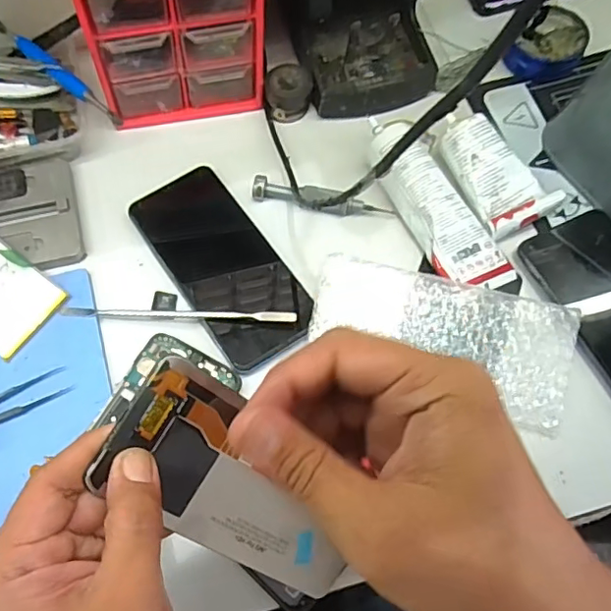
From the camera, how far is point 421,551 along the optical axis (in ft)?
0.539

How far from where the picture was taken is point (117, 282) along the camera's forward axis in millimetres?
404

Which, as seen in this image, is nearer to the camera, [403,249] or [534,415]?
[534,415]

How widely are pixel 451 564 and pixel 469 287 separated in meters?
0.264

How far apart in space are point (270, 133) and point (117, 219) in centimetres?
14.0

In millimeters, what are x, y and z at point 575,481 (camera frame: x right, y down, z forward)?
(175, 118, 373)

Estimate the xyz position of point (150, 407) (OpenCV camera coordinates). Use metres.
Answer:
(-0.068, 0.045, 0.231)

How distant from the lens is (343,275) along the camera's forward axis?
1.300 ft

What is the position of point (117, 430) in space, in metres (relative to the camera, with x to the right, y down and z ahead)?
(-0.081, 0.054, 0.225)

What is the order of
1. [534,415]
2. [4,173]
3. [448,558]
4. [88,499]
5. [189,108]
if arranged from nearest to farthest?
[448,558]
[88,499]
[534,415]
[4,173]
[189,108]

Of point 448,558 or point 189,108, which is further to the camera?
point 189,108

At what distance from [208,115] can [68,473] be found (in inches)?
13.66

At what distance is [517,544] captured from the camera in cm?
17.0

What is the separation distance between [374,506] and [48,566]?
13.0cm

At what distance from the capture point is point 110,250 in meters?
0.418

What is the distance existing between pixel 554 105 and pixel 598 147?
65mm

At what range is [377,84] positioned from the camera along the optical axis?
1.541 ft

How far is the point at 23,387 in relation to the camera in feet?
1.169

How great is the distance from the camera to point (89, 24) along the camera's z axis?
387mm

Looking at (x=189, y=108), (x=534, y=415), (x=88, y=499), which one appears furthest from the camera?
(x=189, y=108)

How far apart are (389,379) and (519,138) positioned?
358 mm

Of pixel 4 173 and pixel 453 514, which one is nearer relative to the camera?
pixel 453 514

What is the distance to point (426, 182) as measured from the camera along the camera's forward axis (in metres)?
0.425
